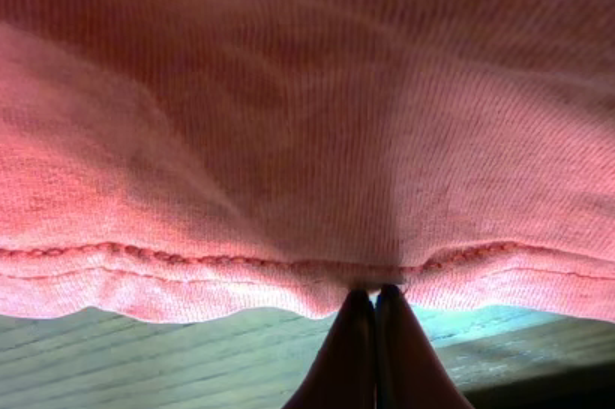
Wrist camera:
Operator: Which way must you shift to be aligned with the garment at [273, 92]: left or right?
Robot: Left
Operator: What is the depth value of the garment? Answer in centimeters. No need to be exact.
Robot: 7 centimetres
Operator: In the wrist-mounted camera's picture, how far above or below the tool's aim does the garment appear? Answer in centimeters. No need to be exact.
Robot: Up 5 centimetres
